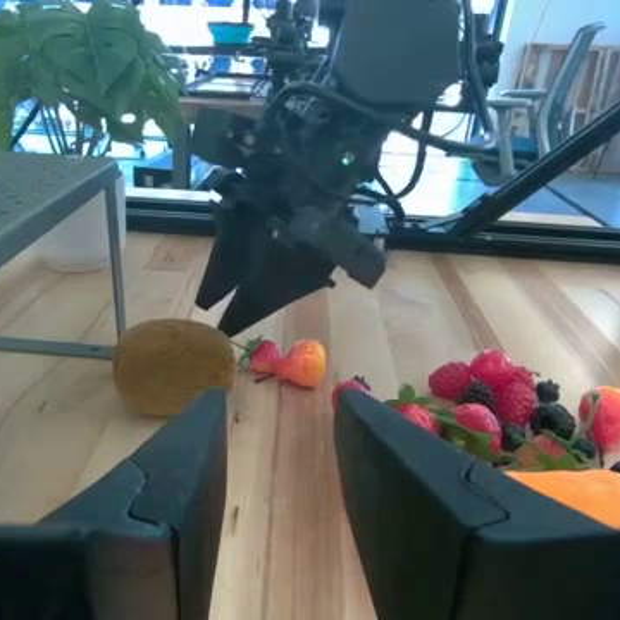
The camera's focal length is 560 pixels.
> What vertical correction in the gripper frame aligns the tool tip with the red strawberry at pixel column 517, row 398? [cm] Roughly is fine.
In the gripper frame, the vertical correction needed to align with the red strawberry at pixel column 517, row 398 is 10 centimeters down.
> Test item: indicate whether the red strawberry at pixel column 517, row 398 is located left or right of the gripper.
I'm going with right.
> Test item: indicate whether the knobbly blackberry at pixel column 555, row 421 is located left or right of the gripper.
I'm going with right.
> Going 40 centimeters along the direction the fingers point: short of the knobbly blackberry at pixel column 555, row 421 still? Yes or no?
no
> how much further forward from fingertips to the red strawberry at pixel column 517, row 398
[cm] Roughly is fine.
20 centimeters more.
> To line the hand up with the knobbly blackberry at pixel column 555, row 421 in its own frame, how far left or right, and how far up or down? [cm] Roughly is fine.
It's 17 centimeters right and 11 centimeters down in the gripper's frame.
